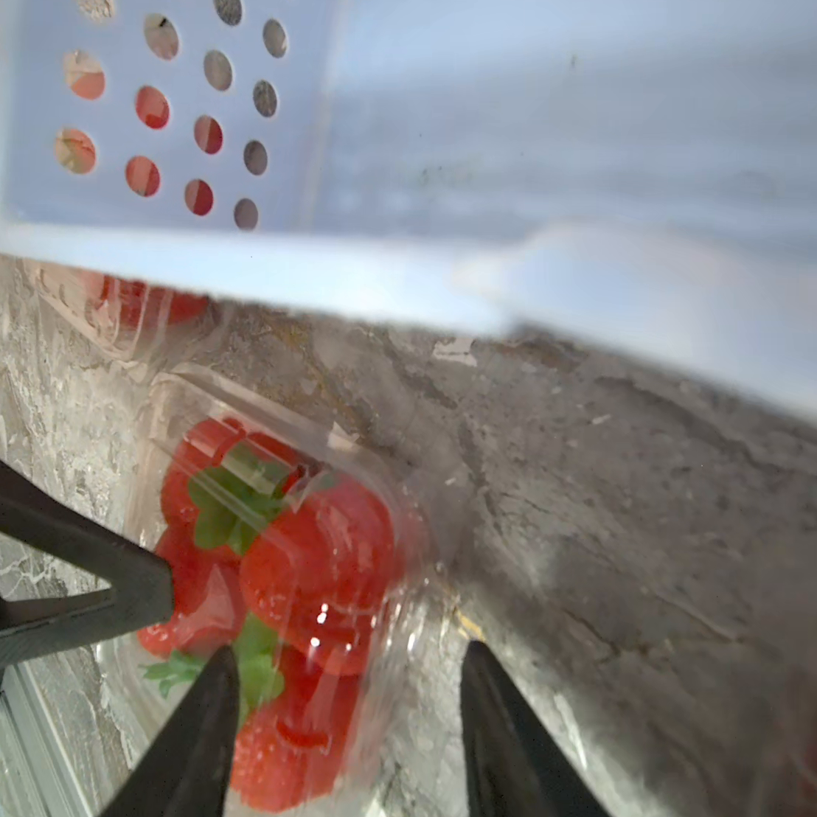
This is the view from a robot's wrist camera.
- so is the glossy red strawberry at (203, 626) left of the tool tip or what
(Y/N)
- Y
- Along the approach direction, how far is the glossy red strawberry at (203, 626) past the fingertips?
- 23 mm
